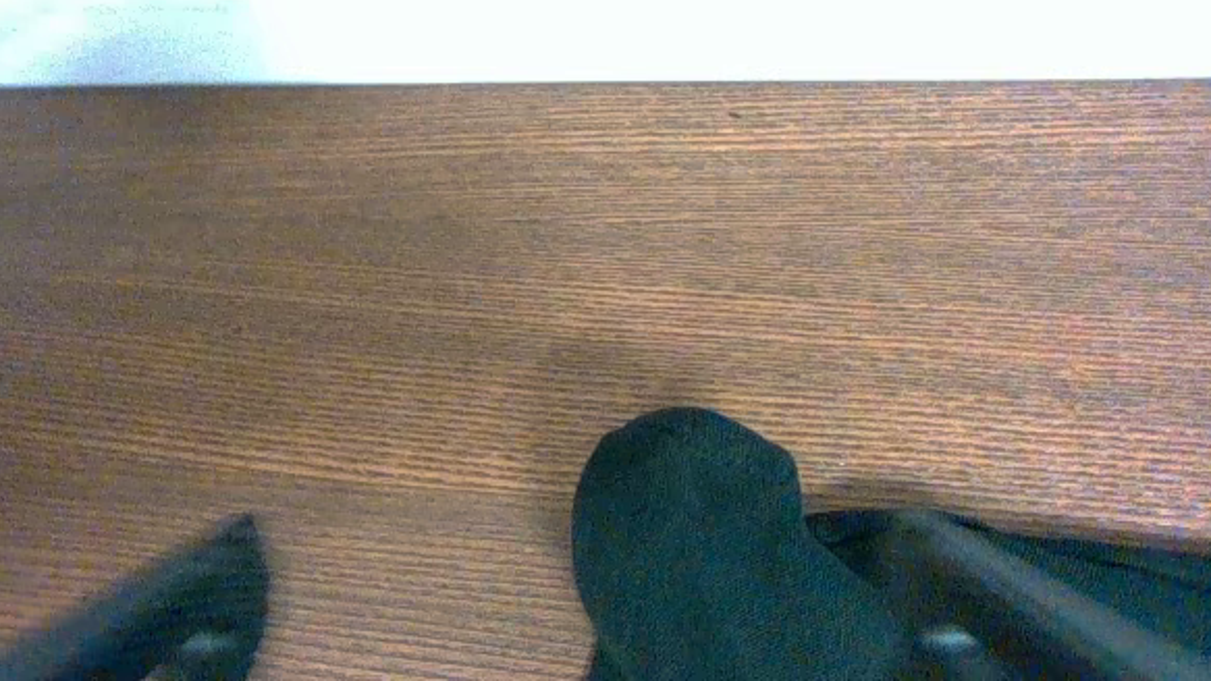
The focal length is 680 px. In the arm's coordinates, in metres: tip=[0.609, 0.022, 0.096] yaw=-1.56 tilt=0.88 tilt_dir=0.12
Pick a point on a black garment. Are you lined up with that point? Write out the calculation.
Black garment: pixel (721, 598)
Going straight down, the gripper lands at: (615, 571)
Gap right in the picture ≈ 0.025 m
Gap up in the picture ≈ -0.006 m
Picture right, in the arm's axes = (cos(yaw), sin(yaw)) = (cos(-1.56), sin(-1.56)) = (0.011, -1.000)
Picture up, in the arm's axes = (-sin(yaw), cos(yaw)) = (1.000, 0.011)
Move = gap right × picture right + gap up × picture up = 0.025 × (0.011, -1.000) + (-0.006) × (1.000, 0.011) = (-0.006, -0.025) m
New position = tip + move = (0.609, 0.022) + (-0.006, -0.025) = (0.603, -0.003) m
Distance to move = √((-0.006)² + (-0.025)²) = 0.026 m
Lined up (within 0.02 m)? 0.026 ≥ 0.02, so no
